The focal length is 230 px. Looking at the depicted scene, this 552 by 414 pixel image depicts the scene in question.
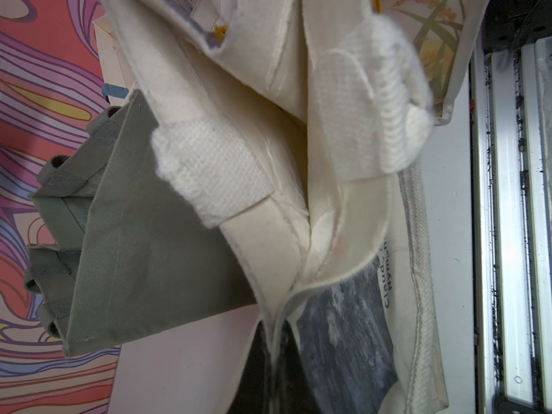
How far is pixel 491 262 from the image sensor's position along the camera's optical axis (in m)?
0.292

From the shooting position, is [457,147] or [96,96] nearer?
[457,147]

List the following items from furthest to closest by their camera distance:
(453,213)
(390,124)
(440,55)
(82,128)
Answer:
1. (82,128)
2. (453,213)
3. (440,55)
4. (390,124)

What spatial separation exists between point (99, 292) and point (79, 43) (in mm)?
640

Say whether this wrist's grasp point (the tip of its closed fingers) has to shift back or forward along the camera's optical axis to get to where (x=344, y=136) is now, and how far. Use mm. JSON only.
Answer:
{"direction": "back", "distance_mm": 33}

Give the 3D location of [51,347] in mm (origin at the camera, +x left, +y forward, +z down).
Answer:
(496, 506, 290)

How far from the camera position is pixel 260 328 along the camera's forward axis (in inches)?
3.44

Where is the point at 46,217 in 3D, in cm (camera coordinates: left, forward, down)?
(29.1, 28.8, 1.3)

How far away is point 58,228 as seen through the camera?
290 millimetres

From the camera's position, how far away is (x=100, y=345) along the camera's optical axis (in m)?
0.179

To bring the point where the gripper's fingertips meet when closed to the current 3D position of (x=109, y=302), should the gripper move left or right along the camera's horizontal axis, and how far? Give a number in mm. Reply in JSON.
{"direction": "left", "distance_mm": 133}

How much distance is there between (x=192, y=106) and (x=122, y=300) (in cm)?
19.2

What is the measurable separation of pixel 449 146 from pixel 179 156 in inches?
15.60

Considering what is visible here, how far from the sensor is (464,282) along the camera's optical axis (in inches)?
11.88

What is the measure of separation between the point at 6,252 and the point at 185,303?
0.483 m

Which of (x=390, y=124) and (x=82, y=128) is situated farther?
(x=82, y=128)

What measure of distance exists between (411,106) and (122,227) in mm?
218

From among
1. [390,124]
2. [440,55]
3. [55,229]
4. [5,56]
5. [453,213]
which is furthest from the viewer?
[5,56]

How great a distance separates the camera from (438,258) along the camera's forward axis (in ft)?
1.045

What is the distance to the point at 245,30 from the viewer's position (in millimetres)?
65

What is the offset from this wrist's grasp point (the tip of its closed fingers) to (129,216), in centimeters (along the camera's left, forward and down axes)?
(12.7, 10.5, -4.1)

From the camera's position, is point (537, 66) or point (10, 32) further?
point (10, 32)

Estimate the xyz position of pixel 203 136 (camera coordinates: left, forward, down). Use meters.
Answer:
(0.021, 0.067, -0.019)

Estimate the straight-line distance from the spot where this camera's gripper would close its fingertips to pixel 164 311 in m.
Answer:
0.170

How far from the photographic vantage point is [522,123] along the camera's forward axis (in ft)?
1.007

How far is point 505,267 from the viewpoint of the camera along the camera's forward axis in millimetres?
285

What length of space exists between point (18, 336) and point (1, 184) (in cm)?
28.8
